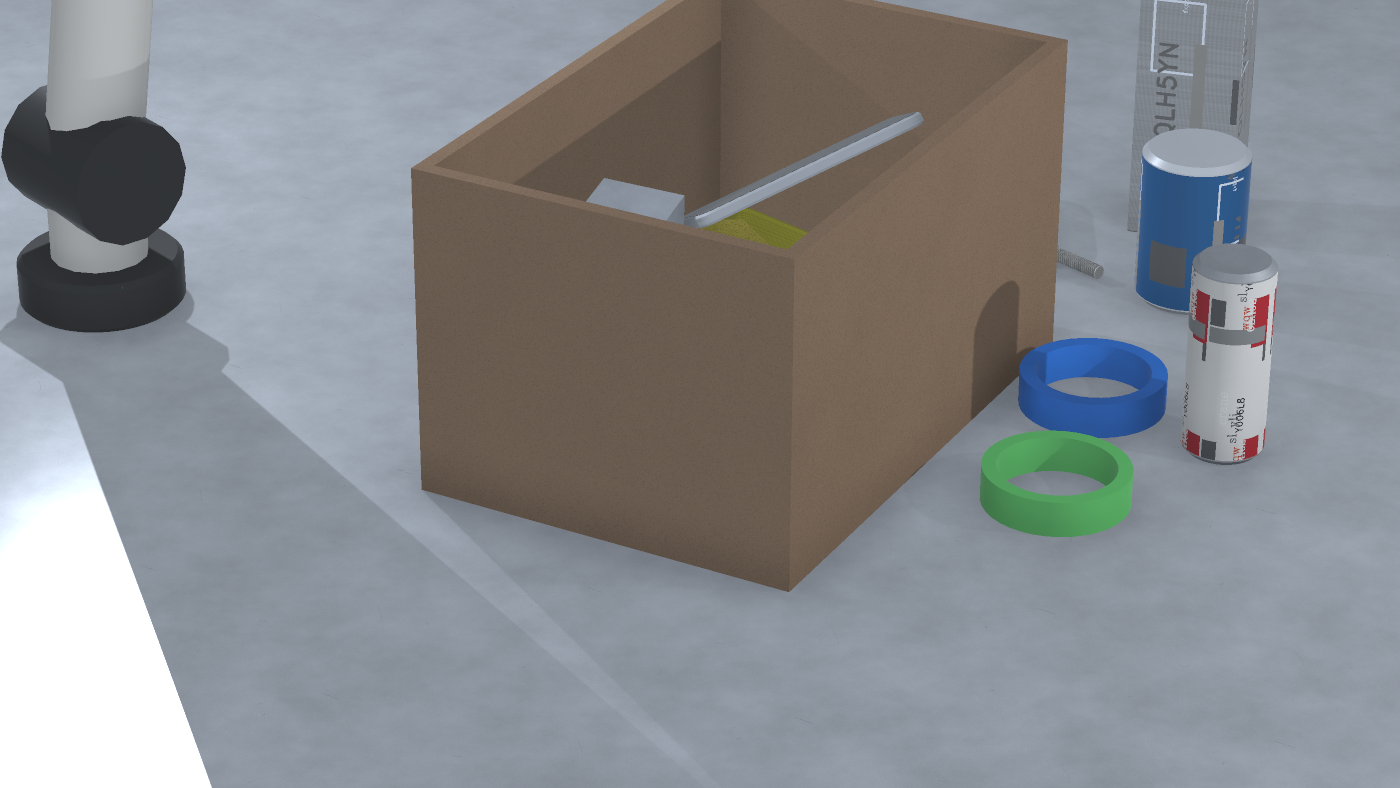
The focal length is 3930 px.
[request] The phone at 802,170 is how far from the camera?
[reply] roughly 2.44 meters
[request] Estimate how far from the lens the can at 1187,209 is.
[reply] roughly 2.64 meters
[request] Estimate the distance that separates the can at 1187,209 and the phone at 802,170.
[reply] roughly 0.33 meters
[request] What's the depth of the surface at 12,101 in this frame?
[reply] roughly 3.01 meters
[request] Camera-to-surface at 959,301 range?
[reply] roughly 2.48 meters
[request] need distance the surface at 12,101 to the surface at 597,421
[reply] roughly 0.82 meters
